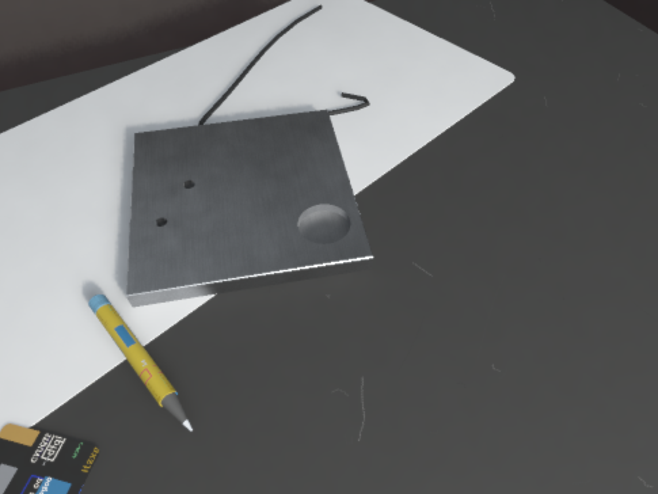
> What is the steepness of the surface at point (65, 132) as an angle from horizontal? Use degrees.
0
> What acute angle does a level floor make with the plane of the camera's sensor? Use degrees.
38
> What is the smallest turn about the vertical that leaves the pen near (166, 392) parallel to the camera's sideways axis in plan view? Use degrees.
48
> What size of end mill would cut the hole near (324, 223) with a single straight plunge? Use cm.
3
